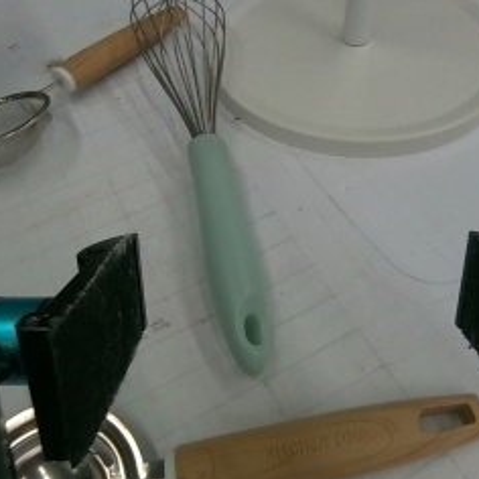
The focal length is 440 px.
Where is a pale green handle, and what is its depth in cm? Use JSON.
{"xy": [236, 279], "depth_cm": 19.3}
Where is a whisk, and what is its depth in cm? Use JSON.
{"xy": [185, 57], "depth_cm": 32.8}
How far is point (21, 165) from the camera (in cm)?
27.3
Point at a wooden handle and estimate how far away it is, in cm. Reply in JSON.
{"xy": [323, 449], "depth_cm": 15.6}
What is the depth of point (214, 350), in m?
0.20
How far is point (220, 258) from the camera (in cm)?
20.0
